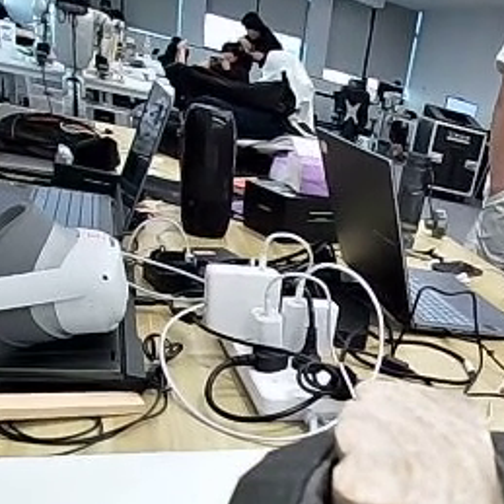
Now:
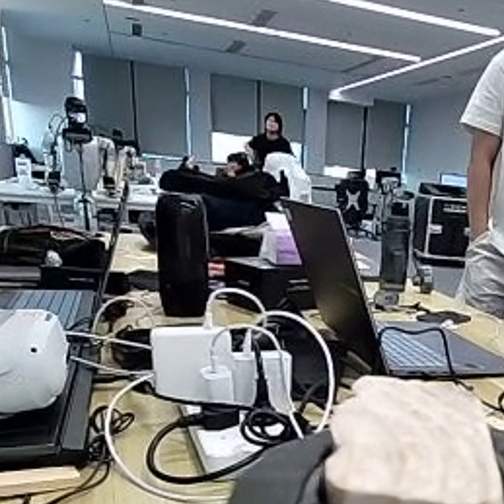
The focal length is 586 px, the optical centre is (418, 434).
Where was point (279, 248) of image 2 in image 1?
[304, 176]
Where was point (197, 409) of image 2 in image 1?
[249, 350]
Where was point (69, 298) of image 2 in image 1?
[86, 202]
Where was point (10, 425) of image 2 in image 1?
[73, 345]
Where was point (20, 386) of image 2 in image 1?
[89, 310]
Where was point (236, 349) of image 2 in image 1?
[286, 293]
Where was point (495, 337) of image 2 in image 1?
out of view
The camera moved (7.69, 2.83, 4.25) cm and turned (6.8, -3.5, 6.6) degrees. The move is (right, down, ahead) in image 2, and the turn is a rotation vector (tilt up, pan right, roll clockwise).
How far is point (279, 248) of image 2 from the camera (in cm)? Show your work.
In image 1: (304, 176)
Lens distortion: small
Corrected for the turn = (304, 176) rotated by (-6.8, 3.5, -6.6) degrees = (321, 269)
Parallax in x = 321 - 279 = 42 px
Pixels from centre = 321 - 418 = -97 px
Depth = (focal length * move right - pixels from centre * move ahead) / parallax = (586 * 7.69 - (-97) * 4.25) / 42 = (4506.34 - (-412.25)) / 42 = 4918.59 / 42 = 117.1 cm
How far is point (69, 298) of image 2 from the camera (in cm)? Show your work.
In image 1: (86, 202)
Lens distortion: small
Corrected for the turn = (86, 202) rotated by (-6.8, 3.5, -6.6) degrees = (123, 320)
Parallax in x = 123 - 69 = 54 px
Pixels from centre = 123 - 418 = -295 px
Depth = (focal length * move right - pixels from centre * move ahead) / parallax = (586 * 7.69 - (-295) * 4.25) / 54 = (4506.34 - (-1253.75)) / 54 = 5760.09 / 54 = 106.7 cm
